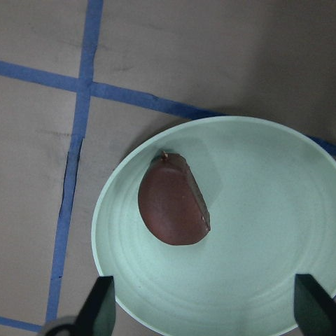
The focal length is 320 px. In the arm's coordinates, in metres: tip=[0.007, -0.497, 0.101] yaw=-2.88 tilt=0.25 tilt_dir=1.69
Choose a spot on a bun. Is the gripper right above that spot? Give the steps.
Bun: at (172, 208)
Where the gripper would land: (198, 221)
Error right in the image ≈ -0.018 m
Error up in the image ≈ 0.010 m
Image right, in the arm's axes = (cos(yaw), sin(yaw)) = (cos(-2.88), sin(-2.88)) = (-0.966, -0.259)
Image up, in the arm's axes = (-sin(yaw), cos(yaw)) = (0.259, -0.966)
Move = error right * image right + error up * image up = -0.018 * (-0.966, -0.259) + 0.010 * (0.259, -0.966) = (0.020, -0.005) m
New position = tip + move = (0.007, -0.497) + (0.020, -0.005) = (0.027, -0.502) m
Length of the move = sqrt(0.020^2 + (-0.005)^2) = 0.021 m
Lined up (within 0.02 m)? 0.021 >= 0.02, so no
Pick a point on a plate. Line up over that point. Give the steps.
Plate: at (281, 209)
Where the gripper would land: (198, 221)
Error right in the image ≈ 0.067 m
Error up in the image ≈ -0.011 m, after correcting for the viewing angle (in raw pixels, the point is above the landing spot)
Image right, in the arm's axes = (cos(yaw), sin(yaw)) = (cos(-2.88), sin(-2.88)) = (-0.966, -0.259)
Image up, in the arm's axes = (-sin(yaw), cos(yaw)) = (0.259, -0.966)
Move = error right * image right + error up * image up = 0.067 * (-0.966, -0.259) + (-0.011) * (0.259, -0.966) = (-0.068, -0.007) m
New position = tip + move = (0.007, -0.497) + (-0.068, -0.007) = (-0.061, -0.504) m
Length of the move = sqrt((-0.068)^2 + (-0.007)^2) = 0.068 m
Lined up to begin with (within 0.02 m)? 0.068 >= 0.02, so no
